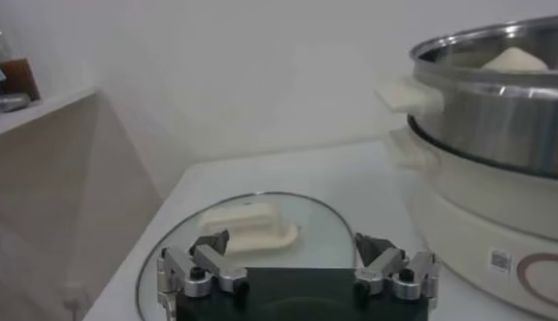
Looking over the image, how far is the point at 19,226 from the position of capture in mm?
859

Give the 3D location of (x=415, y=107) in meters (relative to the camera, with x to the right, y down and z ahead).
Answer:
(0.119, -0.046, 0.274)

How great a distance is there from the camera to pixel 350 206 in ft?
1.557

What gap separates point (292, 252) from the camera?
408mm

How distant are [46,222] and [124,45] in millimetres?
551

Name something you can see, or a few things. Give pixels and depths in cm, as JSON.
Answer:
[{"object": "steamer", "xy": [511, 97], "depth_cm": 21.4}]

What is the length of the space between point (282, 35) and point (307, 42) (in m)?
0.049

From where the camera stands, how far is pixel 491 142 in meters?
0.237

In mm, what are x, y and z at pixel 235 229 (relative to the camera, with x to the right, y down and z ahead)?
(-54, 86, 396)

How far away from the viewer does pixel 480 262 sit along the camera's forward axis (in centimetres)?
28.7

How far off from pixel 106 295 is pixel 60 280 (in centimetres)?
72.4

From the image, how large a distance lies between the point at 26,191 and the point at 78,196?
138 millimetres

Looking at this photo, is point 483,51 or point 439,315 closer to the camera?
point 439,315

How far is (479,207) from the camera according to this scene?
269 mm

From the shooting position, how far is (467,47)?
1.258 ft

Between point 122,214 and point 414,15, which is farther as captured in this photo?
point 122,214

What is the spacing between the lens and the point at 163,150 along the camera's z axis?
0.718 meters

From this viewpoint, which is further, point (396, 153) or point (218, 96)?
point (218, 96)
